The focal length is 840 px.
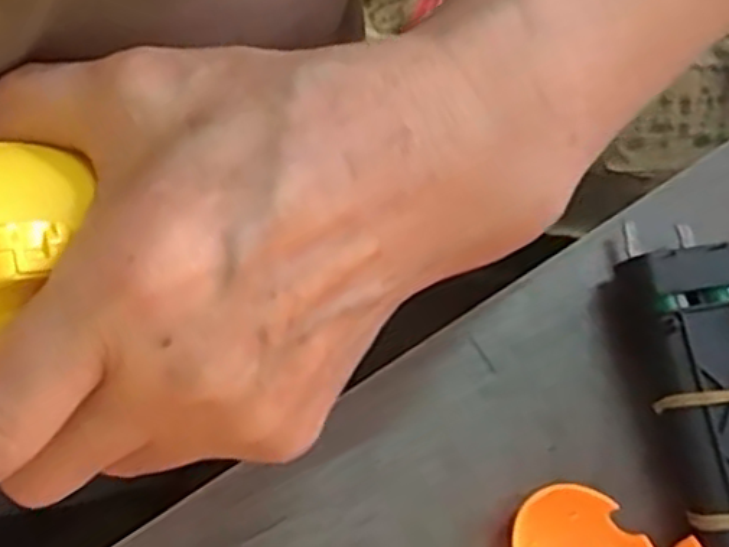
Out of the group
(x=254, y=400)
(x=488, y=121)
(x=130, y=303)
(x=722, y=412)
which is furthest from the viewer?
(x=722, y=412)

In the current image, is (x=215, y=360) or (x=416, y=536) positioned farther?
(x=416, y=536)

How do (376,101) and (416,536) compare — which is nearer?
(376,101)

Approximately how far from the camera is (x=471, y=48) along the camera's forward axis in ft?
0.563

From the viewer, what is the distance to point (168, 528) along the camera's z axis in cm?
25.3

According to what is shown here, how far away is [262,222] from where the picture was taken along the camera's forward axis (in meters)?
0.143

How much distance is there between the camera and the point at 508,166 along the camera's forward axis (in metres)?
0.176

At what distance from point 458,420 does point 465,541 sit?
0.035m

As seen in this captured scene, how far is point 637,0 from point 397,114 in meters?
0.070

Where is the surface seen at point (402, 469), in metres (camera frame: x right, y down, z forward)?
(0.010, 0.060, 0.264)

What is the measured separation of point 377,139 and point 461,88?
0.022 metres

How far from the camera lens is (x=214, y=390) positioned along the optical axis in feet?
0.469

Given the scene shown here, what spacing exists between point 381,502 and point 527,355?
65 millimetres

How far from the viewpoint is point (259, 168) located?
147 mm

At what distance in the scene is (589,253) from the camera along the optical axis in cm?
29.2

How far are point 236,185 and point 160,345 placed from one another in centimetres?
3.1

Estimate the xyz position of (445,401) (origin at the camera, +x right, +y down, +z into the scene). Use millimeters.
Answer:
(24, 40, 273)

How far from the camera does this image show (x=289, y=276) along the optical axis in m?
0.149

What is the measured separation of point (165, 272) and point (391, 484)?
153 millimetres

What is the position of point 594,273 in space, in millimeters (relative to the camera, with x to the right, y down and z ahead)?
(72, 0, 289)

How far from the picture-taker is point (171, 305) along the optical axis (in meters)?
0.132

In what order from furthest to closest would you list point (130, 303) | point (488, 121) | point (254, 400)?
point (488, 121) → point (254, 400) → point (130, 303)
